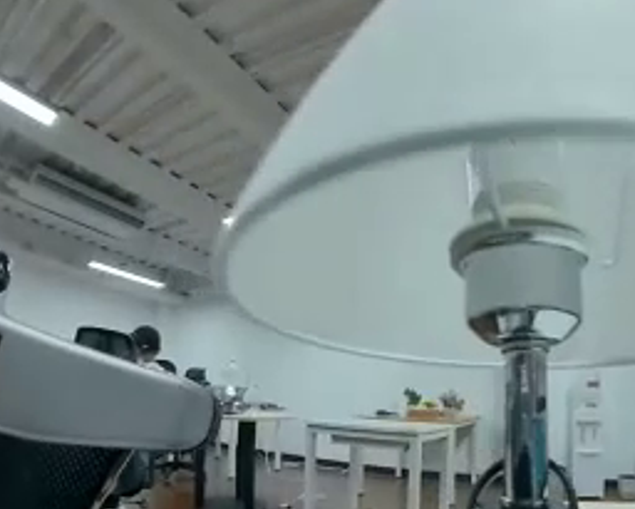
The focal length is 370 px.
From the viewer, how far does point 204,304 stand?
18.819ft

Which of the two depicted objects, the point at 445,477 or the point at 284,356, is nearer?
the point at 445,477

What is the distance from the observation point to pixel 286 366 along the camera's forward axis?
459.9 centimetres

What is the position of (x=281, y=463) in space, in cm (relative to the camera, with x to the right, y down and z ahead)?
(-54.0, 229.9, 401.4)

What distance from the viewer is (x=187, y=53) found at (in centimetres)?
218.4

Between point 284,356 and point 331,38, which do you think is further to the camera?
point 284,356

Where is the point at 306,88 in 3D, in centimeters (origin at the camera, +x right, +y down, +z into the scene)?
(-11.9, -110.5, 258.3)

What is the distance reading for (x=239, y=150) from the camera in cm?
335.9

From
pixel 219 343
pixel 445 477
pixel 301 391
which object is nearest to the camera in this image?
pixel 445 477

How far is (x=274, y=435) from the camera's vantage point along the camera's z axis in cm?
400.8

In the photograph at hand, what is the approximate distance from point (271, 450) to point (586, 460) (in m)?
3.37

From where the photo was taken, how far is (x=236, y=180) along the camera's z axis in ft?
12.60

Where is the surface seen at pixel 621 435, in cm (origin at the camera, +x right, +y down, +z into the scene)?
(249.7, 153.0, 219.1)

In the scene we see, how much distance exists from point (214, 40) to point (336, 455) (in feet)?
12.64

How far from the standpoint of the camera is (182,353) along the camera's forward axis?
5.70 metres

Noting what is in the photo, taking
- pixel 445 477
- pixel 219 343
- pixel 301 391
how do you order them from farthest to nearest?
1. pixel 219 343
2. pixel 301 391
3. pixel 445 477

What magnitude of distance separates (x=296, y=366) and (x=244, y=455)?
2000 millimetres

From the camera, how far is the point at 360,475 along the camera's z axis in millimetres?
2379

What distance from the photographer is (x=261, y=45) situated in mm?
2315

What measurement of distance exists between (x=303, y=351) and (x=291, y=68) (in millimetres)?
3104

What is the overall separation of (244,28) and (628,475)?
430.5 centimetres

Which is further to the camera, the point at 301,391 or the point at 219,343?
the point at 219,343

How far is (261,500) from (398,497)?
3.574ft
